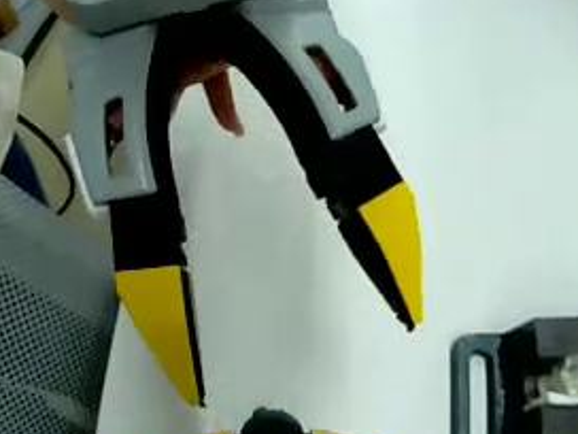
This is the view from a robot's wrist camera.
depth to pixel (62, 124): 52 inches
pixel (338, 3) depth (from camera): 15 inches
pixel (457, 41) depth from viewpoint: 14 inches
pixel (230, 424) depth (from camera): 8 inches
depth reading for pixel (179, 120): 12 inches
